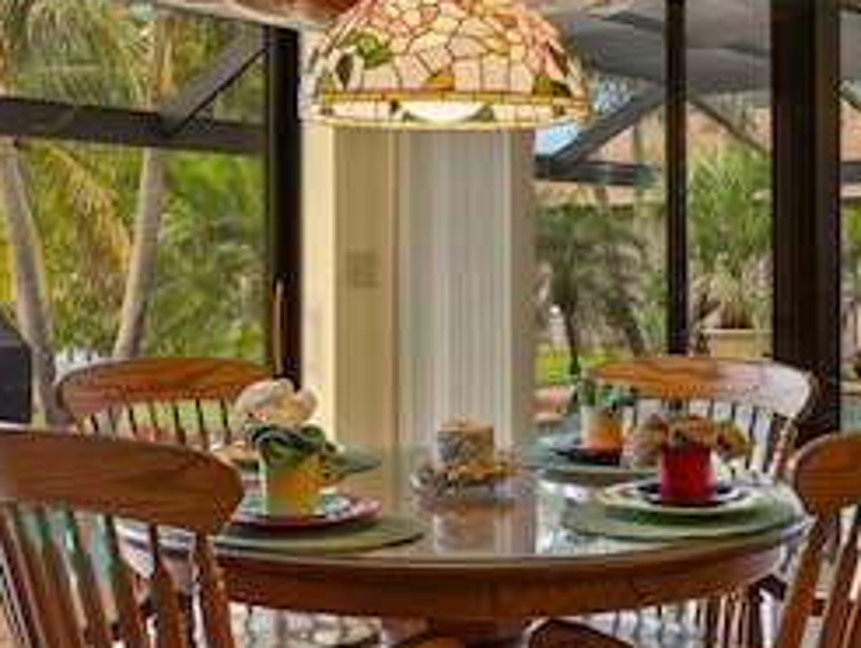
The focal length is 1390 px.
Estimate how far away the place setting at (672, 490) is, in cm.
229.7
